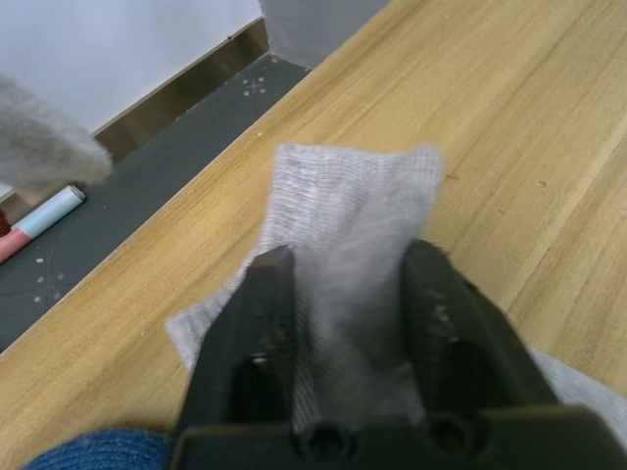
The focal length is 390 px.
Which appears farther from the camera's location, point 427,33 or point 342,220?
point 427,33

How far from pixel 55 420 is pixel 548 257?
0.155 meters

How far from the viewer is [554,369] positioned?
0.102m

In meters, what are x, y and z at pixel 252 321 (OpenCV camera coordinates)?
(-0.012, 0.017, 0.073)

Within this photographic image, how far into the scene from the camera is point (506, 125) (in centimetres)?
14.0

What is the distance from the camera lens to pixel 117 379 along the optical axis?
115 millimetres

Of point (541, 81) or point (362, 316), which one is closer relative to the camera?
point (362, 316)

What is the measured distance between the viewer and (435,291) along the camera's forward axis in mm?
76

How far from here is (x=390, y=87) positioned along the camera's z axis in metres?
0.153

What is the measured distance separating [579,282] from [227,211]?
4.41 inches

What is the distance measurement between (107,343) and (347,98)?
122mm

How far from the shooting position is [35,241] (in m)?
0.862

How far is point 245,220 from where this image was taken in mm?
131

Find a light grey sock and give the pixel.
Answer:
(354,221)

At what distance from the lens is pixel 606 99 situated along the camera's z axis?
0.463 feet

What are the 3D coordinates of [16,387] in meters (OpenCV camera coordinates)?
(-0.093, 0.048, 0.118)

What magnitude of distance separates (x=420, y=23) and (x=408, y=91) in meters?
0.039

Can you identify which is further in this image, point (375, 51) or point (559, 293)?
point (375, 51)
